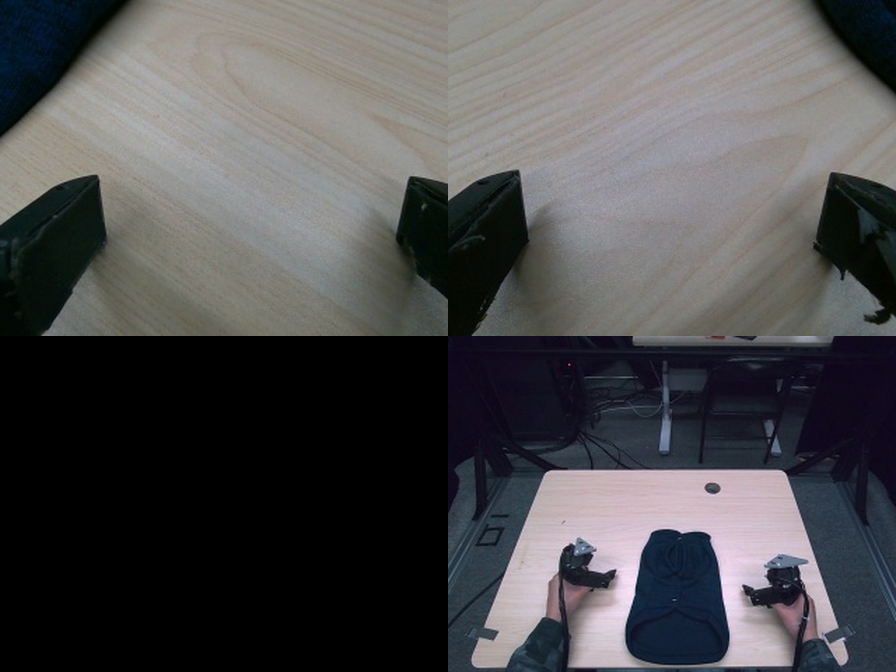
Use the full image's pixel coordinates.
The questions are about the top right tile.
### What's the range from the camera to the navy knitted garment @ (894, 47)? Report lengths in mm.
138

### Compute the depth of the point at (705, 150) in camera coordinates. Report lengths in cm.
11.7

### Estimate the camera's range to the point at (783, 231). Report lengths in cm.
10.5

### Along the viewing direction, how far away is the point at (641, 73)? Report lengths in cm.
13.1

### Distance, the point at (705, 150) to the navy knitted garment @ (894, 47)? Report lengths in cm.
9.6

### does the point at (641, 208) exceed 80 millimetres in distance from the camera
yes

